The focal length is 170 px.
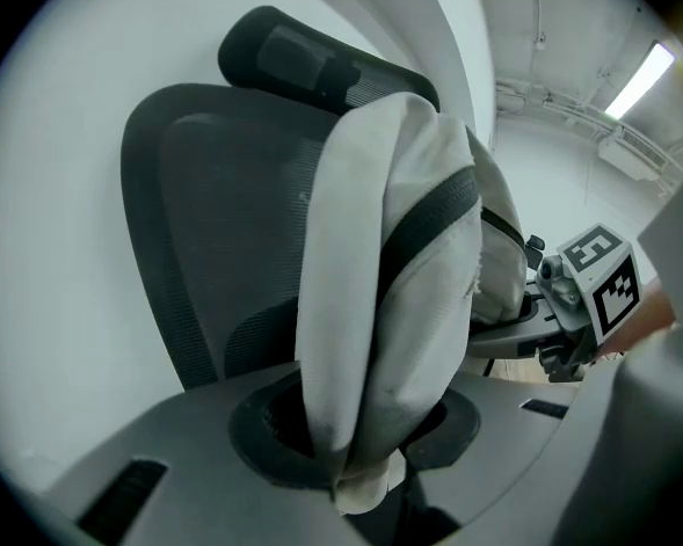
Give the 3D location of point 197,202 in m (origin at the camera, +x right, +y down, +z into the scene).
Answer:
(-0.176, -0.086, 0.172)

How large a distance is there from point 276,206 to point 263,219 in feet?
0.083

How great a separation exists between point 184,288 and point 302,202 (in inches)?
7.91

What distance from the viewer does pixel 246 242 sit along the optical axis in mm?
222

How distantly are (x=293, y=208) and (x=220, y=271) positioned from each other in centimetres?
13.6

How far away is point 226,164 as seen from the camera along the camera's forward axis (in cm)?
17.5

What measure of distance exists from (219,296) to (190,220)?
10.5 cm

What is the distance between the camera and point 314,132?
0.220 m

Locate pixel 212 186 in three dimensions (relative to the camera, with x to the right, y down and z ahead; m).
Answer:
(-0.159, -0.107, 0.176)

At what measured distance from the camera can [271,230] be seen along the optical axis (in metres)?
0.237

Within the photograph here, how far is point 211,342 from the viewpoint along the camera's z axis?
0.685 ft

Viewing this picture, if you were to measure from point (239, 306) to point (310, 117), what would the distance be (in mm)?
295

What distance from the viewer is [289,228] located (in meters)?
0.249

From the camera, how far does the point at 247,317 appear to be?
234mm

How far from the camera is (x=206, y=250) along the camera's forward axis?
0.640ft

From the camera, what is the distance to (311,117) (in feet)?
0.682

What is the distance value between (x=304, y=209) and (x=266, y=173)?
0.244ft

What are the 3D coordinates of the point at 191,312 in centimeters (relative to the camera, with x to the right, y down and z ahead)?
(-20.0, 5.2, 19.1)
